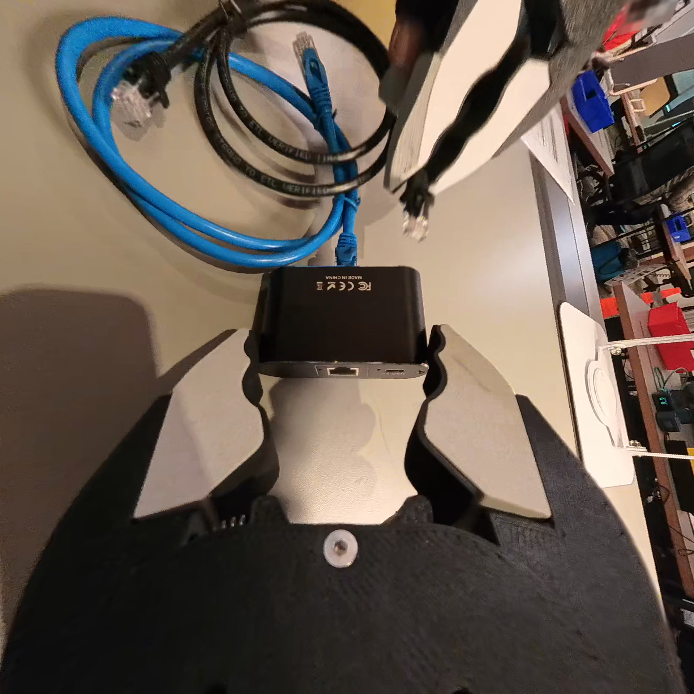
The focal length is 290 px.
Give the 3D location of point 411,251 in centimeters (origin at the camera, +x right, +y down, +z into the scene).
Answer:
(5.1, -7.6, 23.2)

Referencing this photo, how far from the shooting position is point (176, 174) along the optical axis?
0.464 ft

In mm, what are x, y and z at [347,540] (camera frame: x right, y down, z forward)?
(0, 34, 52)

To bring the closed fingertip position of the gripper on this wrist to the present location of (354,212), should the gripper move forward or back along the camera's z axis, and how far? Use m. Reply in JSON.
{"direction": "forward", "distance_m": 0.025}

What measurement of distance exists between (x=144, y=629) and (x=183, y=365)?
0.328ft

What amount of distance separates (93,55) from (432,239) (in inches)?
8.93

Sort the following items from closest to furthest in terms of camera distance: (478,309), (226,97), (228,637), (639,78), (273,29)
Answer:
(228,637)
(226,97)
(273,29)
(478,309)
(639,78)

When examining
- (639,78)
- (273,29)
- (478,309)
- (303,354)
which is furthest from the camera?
(639,78)

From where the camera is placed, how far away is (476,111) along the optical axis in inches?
6.18

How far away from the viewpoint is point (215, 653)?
1.55 inches

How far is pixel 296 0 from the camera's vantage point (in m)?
0.161

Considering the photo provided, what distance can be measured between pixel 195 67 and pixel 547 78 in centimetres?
18.7

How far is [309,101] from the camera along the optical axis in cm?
17.8

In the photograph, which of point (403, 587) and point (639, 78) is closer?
point (403, 587)

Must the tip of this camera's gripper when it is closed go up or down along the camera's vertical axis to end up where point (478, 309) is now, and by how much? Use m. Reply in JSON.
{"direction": "up", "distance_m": 0.027}

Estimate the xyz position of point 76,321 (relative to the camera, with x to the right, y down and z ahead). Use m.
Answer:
(-0.102, -0.009, 0.109)

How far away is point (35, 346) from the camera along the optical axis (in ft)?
0.335

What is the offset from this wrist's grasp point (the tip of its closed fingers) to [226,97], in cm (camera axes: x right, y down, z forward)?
(-6.2, -12.2, 0.7)

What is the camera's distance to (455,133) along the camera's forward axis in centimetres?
16.0

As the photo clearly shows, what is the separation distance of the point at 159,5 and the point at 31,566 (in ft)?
0.843

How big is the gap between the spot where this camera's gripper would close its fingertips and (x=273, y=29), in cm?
21.9

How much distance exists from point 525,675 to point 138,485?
7.4cm

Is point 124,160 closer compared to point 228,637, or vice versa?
point 228,637

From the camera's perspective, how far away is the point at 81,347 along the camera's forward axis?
0.109 meters

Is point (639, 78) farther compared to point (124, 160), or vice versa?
point (639, 78)

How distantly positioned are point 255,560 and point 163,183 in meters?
0.160

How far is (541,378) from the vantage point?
31.4 cm
